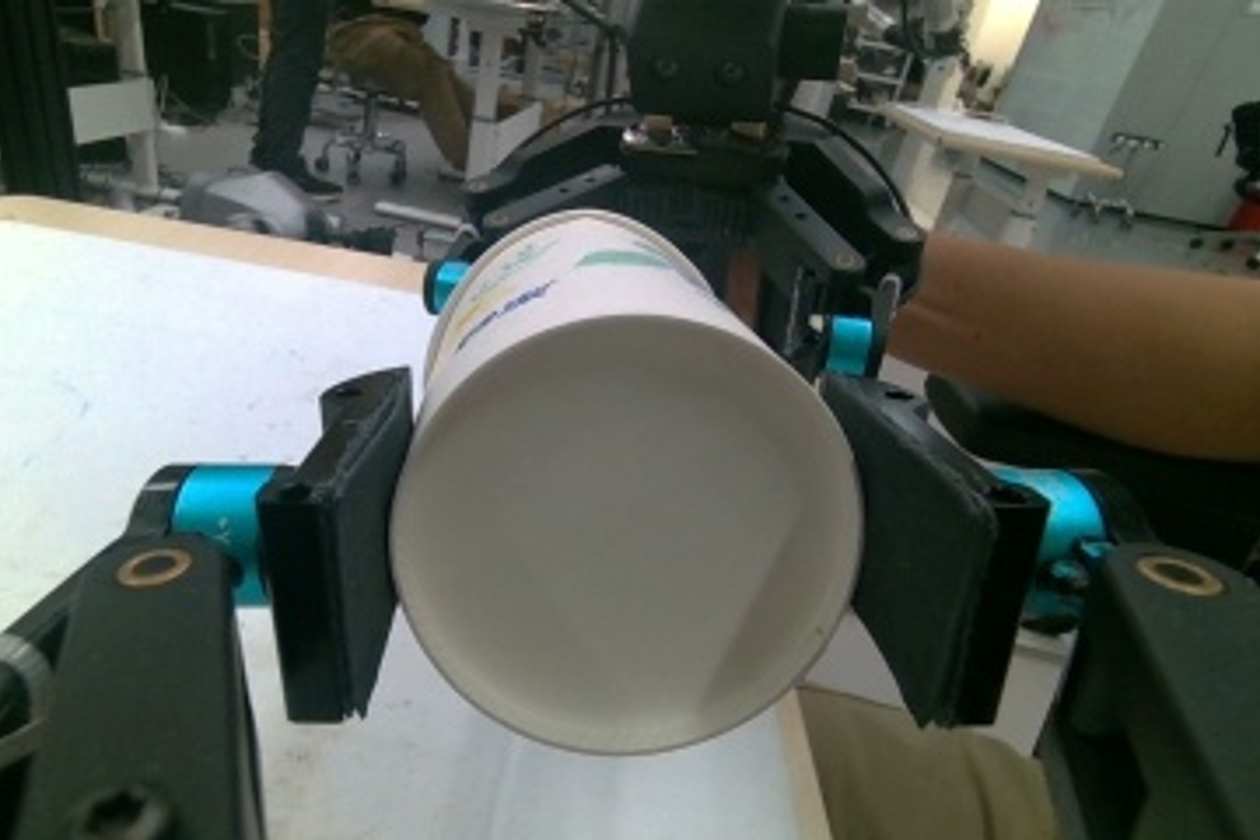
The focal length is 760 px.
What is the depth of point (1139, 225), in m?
3.705
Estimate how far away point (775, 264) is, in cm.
21.0
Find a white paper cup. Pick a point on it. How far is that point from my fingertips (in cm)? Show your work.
Where the fingertips would meet: at (610, 470), depth ~ 11.4 cm
White paper cup: at (624, 509), depth ~ 8.7 cm
Forward = object depth - fingertip depth = 8.7 - 11.4 = -2.7 cm
Right of the fingertips ~ -0.1 cm
Down from the fingertips ~ 0.3 cm
Distance = sqrt(forward**2 + right**2 + down**2) = sqrt((-2.7)**2 + (-0.1)**2 + 0.3**2) = 2.7 cm
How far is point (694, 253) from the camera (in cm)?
23.7
